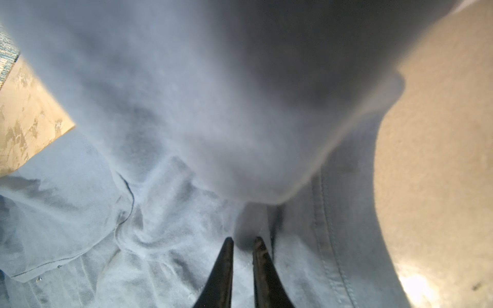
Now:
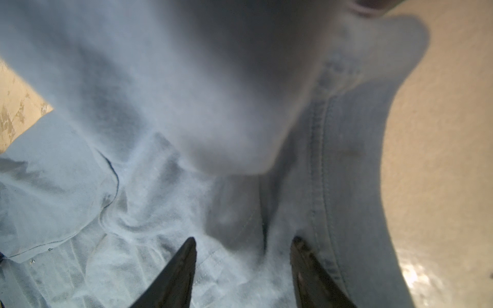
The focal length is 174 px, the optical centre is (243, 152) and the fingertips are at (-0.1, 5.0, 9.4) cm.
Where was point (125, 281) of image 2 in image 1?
[136, 297]
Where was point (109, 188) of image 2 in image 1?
[125, 206]
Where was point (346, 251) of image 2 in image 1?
[347, 260]
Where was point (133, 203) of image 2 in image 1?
[149, 220]
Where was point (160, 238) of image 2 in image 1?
[172, 253]
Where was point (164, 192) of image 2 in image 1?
[178, 209]
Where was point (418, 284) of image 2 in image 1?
[409, 295]
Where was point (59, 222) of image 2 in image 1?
[70, 239]
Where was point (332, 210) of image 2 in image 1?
[332, 221]
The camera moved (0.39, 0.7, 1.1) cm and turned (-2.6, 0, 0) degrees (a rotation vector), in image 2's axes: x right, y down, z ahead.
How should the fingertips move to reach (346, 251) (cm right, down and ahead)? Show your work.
Match in image 1: (347, 260)
Lens distortion: small
With the camera's turn undone = (347, 260) rotated by (2.6, 0, 0) degrees = (344, 249)
Disparity in x = 344 - 346 = -2 px, too small to triangulate
Depth ≈ 8.5 cm
Right of the camera ≈ 5.1 cm
Down from the camera ≈ 4.6 cm
From the fingertips = (right, down, depth) - fingertips = (5.1, 4.6, 8.5) - (-0.1, 5.0, 9.4) = (5.2, -0.4, -0.9) cm
Between the fingers? no
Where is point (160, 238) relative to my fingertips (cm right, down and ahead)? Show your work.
Match in image 1: (172, 253)
Lens distortion: small, but non-square pixels can throw off triangulation
Depth ≈ 13.6 cm
Right of the camera ≈ -6.5 cm
Down from the camera ≈ 6.3 cm
From the fingertips = (right, down, depth) - fingertips = (-6.5, 6.3, 13.6) - (-0.1, 5.0, 9.4) = (-6.4, 1.3, 4.2) cm
Between the fingers? no
